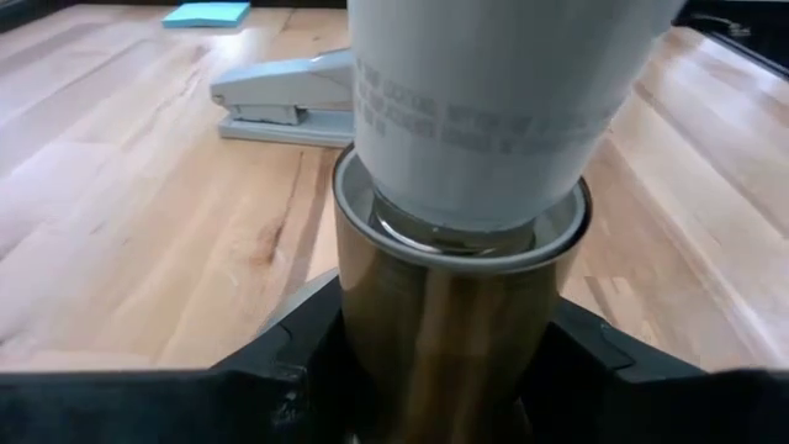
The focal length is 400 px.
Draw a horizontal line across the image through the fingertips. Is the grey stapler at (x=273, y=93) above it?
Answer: Yes.
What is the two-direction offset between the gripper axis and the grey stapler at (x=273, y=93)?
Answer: Left 7.8 centimeters / up 4.9 centimeters.
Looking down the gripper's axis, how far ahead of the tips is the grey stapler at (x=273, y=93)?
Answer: About 12.9 centimeters.
